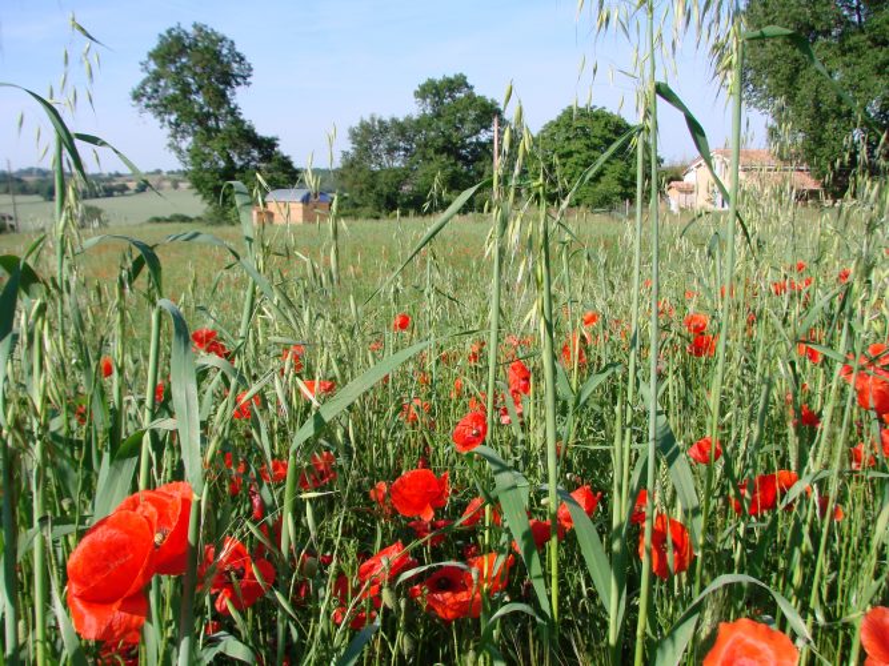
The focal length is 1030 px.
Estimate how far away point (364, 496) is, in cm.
126.1
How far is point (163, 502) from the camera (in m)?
0.726
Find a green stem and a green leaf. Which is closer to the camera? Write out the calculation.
Green stem: at (725, 295), depth ≈ 86.0 cm
Green leaf: at (185, 397), depth ≈ 72.8 cm
Depths: 72.8 < 86.0
Closer to the camera: green leaf
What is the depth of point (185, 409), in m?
0.726
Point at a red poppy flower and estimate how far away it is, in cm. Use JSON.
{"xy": [165, 522], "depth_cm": 72.3}
